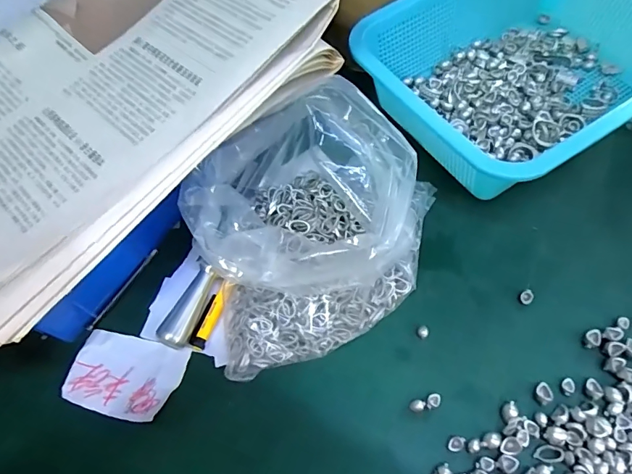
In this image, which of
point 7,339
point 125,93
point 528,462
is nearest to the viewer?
point 7,339

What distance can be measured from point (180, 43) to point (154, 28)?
29mm

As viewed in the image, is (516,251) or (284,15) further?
(516,251)

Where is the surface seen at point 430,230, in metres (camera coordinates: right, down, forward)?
(0.091, -0.005, 0.340)

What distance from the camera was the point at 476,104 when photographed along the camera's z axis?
382mm

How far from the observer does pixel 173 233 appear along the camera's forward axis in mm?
357

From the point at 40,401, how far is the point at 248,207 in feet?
0.642

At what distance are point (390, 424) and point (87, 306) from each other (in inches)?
9.06

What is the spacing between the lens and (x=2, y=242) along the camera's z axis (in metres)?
0.238

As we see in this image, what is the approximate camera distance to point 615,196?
1.108 ft

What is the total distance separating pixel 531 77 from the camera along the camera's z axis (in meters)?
0.398

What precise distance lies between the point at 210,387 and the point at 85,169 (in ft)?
0.518

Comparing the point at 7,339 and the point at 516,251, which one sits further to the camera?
the point at 516,251

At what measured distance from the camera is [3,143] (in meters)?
0.276

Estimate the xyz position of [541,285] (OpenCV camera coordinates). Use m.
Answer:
(0.165, 0.036, 0.310)

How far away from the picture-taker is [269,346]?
292 mm

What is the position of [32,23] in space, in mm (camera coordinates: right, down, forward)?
(-196, -148, 316)

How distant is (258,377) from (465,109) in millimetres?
282

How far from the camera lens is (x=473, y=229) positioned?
0.342 metres

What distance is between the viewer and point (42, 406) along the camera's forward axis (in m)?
0.298

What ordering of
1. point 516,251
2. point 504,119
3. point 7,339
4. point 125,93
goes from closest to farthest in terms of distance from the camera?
point 7,339 < point 125,93 < point 516,251 < point 504,119

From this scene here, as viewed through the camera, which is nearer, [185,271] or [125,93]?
[125,93]

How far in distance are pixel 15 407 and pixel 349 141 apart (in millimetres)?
292
